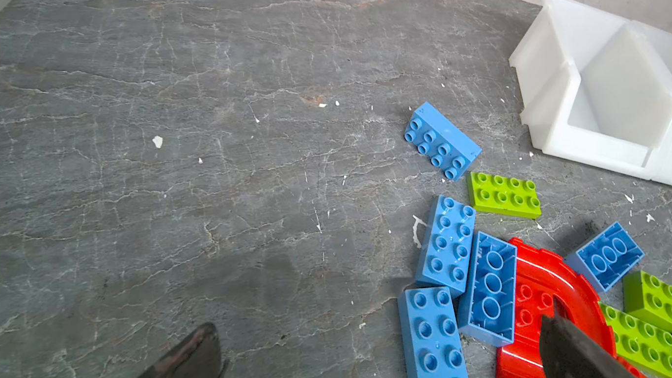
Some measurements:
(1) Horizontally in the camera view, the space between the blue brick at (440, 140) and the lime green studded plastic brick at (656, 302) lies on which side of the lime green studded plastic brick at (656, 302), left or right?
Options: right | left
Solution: left
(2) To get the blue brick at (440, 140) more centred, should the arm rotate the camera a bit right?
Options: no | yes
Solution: yes
